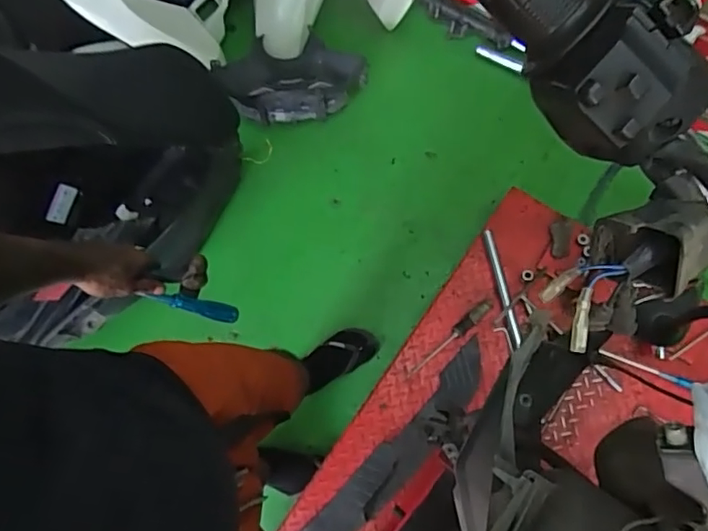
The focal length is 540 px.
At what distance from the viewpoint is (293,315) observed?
1468 millimetres

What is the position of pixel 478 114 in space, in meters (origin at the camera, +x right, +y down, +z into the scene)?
(0.358, -0.435, 1.549)

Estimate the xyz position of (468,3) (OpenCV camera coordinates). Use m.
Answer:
(0.352, -0.801, 1.649)

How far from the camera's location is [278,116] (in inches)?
60.28

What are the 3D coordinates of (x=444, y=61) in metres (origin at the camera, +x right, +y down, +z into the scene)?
(0.267, -0.602, 1.594)

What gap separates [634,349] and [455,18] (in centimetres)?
107.5

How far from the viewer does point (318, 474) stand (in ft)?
3.854

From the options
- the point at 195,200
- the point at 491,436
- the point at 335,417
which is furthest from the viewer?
the point at 195,200

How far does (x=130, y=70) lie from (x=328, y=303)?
0.723 metres

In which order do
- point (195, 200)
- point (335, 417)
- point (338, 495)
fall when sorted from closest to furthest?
point (338, 495) < point (335, 417) < point (195, 200)

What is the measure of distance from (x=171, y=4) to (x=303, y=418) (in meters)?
1.163

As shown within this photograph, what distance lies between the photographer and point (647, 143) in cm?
19.9

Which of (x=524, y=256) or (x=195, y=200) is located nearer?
(x=524, y=256)

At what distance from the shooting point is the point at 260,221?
5.054ft

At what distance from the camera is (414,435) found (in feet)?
3.752

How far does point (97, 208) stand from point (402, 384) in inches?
35.41

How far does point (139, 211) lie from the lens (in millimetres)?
1473

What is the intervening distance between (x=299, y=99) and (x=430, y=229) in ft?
1.625

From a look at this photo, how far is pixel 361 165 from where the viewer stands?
152.8 centimetres

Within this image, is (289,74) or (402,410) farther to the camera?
(289,74)

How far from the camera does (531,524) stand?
33.0 centimetres

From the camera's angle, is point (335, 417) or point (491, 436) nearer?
point (491, 436)

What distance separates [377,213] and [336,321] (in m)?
0.313
